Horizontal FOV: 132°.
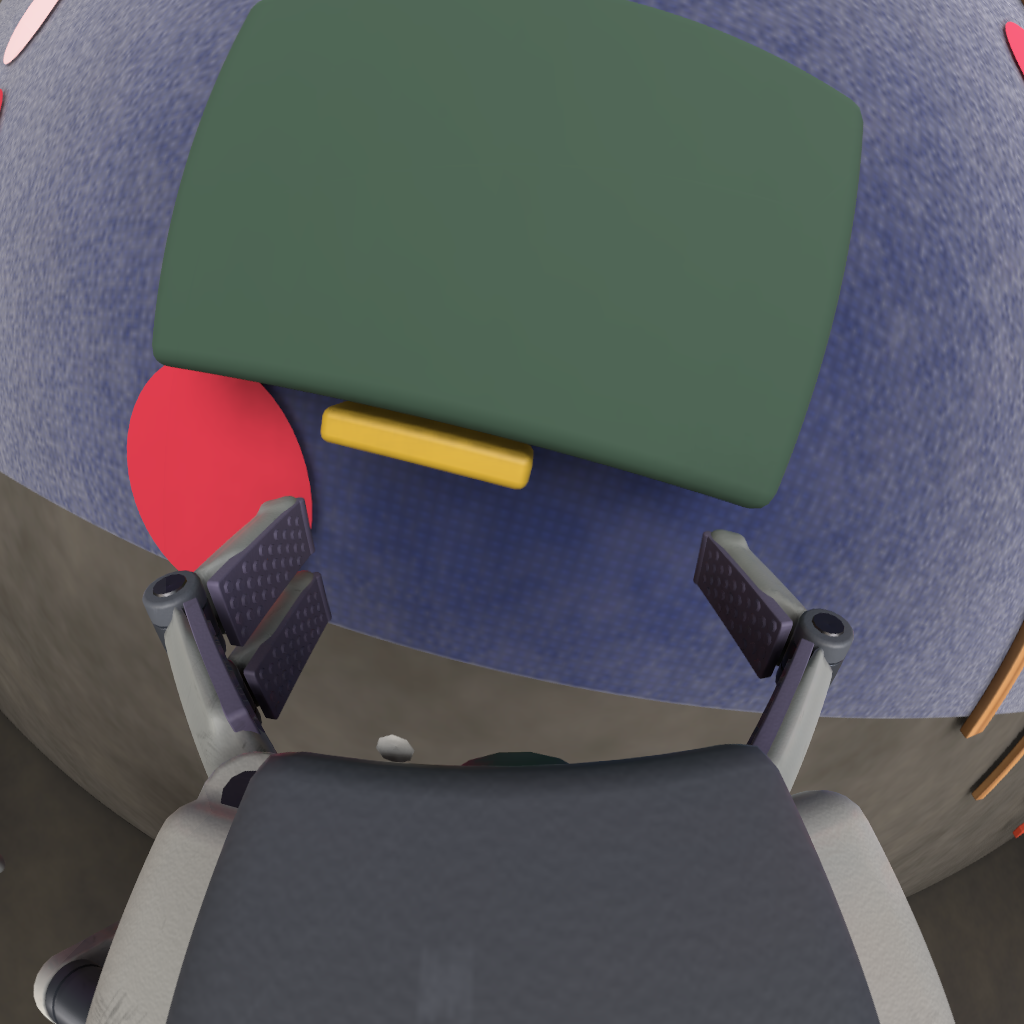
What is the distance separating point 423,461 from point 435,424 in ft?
0.05

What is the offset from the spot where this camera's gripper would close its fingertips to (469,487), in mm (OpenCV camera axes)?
(-20, -27, 90)

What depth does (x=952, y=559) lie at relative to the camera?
0.22 meters

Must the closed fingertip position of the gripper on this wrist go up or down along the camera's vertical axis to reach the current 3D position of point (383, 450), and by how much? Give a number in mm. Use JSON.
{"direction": "up", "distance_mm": 37}

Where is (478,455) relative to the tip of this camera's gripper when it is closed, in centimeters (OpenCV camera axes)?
(-1.0, -3.4, 1.9)

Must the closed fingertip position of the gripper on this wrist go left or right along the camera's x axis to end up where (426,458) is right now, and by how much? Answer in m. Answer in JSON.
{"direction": "left", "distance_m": 0.029}

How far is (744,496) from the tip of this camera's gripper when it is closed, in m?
0.09

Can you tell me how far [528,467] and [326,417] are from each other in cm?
7.6

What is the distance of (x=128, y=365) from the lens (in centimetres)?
20.6

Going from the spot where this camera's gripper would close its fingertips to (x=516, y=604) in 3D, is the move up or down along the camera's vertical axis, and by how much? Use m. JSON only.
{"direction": "down", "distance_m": 0.037}

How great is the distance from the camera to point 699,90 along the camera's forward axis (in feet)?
0.29

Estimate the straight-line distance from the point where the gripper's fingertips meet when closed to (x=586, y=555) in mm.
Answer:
108

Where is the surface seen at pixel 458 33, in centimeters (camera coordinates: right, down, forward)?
(-1.8, -16.0, 8.5)

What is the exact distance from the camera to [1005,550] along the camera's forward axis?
0.21 metres

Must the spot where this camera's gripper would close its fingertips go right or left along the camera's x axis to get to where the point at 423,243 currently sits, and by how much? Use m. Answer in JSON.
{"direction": "left", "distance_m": 0.026}

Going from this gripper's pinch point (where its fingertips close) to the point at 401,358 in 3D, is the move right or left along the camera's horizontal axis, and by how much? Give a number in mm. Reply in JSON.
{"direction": "left", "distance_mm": 33}

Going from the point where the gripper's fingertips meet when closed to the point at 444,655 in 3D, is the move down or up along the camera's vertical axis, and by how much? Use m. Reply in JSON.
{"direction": "down", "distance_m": 0.074}

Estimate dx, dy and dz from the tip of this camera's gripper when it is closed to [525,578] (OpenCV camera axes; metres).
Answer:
(0.008, 0.021, 0.107)

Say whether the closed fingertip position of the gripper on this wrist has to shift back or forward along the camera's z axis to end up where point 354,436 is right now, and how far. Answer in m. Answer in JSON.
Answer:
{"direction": "forward", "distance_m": 0.019}

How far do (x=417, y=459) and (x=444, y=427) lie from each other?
0.02m
